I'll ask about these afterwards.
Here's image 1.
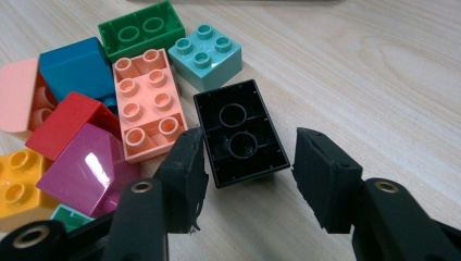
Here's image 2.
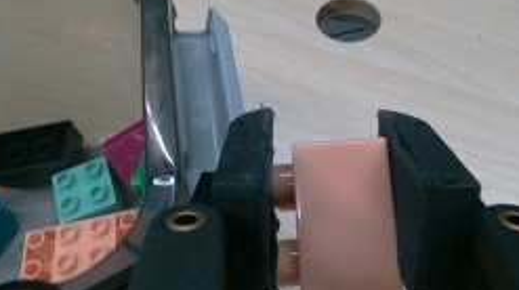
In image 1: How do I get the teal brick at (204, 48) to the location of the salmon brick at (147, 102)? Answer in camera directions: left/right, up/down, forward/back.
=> 1.1 inches left, 1.3 inches down, 0.7 inches back
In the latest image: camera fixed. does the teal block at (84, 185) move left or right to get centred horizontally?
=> Right
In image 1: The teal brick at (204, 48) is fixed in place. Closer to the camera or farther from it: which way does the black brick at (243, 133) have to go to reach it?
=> Farther
